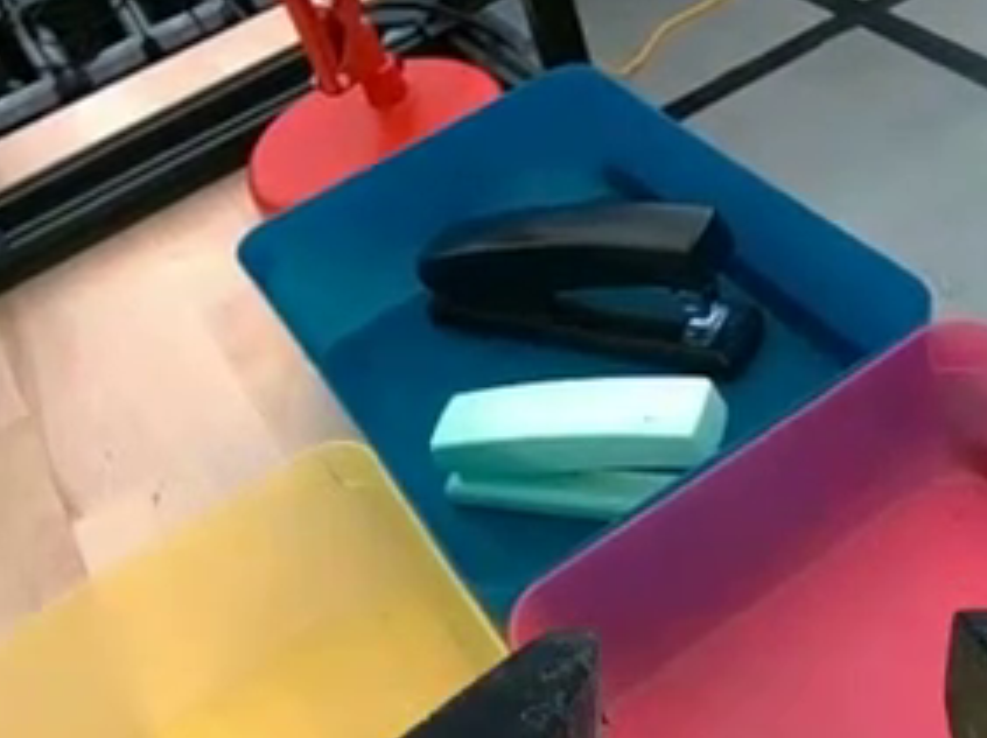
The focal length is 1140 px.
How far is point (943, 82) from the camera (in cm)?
205.6
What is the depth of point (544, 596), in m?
0.337
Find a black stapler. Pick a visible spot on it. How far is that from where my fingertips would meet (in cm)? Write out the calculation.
Where the fingertips would meet: pixel (772, 662), depth ≈ 10.9 cm
Black stapler: pixel (593, 278), depth ≈ 46.1 cm
Forward = object depth − fingertip depth = 46.1 − 10.9 = 35.2 cm
Right of the fingertips ≈ -3.8 cm
Down from the fingertips ≈ -9.6 cm
Total distance = √(forward² + right² + down²) = √(35.2² + (-3.8)² + (-9.6)²) = 36.7 cm
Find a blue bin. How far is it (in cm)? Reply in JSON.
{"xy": [568, 141], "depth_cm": 54.3}
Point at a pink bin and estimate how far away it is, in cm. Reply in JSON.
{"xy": [957, 491], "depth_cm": 40.6}
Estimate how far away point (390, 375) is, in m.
0.512
